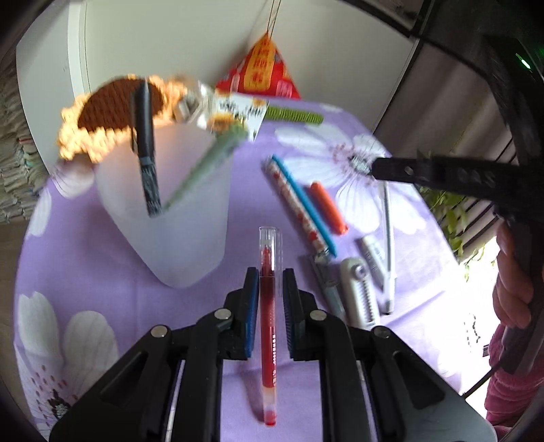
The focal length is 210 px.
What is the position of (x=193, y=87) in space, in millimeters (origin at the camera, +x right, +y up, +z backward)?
(-107, 180, -222)

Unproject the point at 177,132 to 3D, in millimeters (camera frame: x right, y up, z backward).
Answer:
(-57, 54, -108)

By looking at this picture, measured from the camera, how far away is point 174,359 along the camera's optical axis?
6.1 cm

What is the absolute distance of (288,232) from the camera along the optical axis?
19.8 cm

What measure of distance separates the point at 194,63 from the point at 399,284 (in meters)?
0.640

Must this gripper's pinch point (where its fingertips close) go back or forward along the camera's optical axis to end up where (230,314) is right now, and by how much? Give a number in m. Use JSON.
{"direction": "back", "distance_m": 0.052}

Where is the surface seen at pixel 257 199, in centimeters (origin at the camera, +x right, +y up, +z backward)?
(-1.6, 2.3, -21.3)

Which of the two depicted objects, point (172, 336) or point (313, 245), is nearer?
point (172, 336)

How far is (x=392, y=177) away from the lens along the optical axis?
13.0 cm

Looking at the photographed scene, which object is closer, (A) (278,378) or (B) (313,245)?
(A) (278,378)

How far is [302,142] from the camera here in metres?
0.295

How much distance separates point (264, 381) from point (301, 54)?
2.273ft

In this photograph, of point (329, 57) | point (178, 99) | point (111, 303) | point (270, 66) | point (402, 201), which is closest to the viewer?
point (111, 303)

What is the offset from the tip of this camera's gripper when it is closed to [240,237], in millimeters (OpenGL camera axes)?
(-29, 21, -53)

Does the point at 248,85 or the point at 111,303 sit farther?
the point at 248,85

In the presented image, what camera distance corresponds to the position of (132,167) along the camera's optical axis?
0.318 feet

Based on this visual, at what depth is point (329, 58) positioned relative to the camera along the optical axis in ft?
1.584

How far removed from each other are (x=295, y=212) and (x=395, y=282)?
134 mm

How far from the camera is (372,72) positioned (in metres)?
0.536

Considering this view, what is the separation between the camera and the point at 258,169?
240 mm

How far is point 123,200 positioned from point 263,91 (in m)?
0.420

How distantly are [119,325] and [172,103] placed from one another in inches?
10.34

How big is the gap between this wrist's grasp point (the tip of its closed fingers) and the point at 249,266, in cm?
4.4

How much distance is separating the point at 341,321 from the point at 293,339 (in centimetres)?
2.0

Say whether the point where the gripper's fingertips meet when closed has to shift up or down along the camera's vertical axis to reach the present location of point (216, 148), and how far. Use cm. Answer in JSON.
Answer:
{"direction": "up", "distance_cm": 7.1}

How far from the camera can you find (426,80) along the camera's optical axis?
50.1 cm

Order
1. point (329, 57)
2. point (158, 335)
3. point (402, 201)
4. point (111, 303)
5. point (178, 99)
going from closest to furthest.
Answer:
point (158, 335) < point (111, 303) < point (178, 99) < point (402, 201) < point (329, 57)
